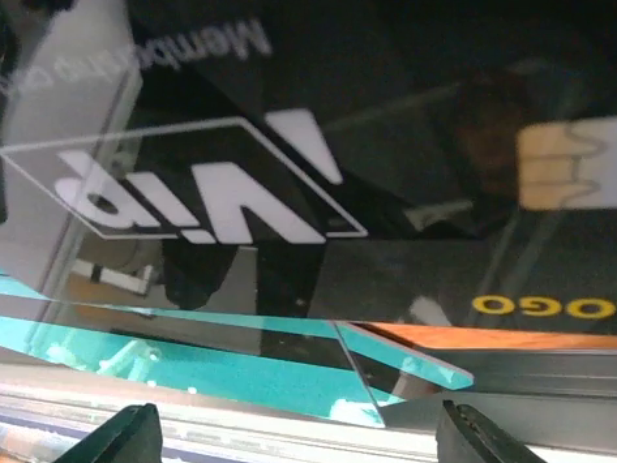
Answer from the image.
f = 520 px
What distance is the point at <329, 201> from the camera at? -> 4.5 centimeters
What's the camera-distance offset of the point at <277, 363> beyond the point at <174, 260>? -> 2.5 centimeters
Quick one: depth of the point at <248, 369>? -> 9.3 centimeters
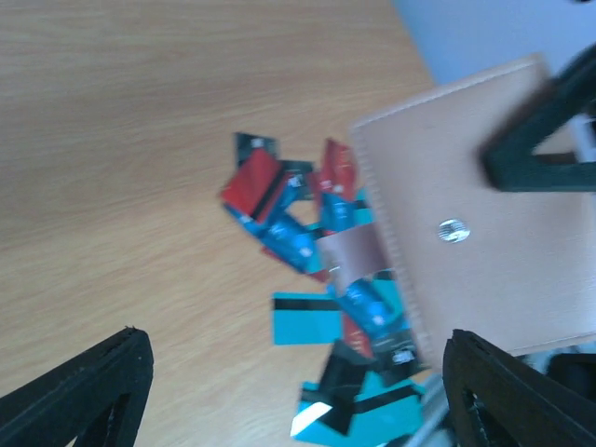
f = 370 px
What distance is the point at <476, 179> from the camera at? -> 13.1 centimeters
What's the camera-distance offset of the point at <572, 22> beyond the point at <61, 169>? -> 21.0 centimeters
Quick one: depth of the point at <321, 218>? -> 44.5 centimeters
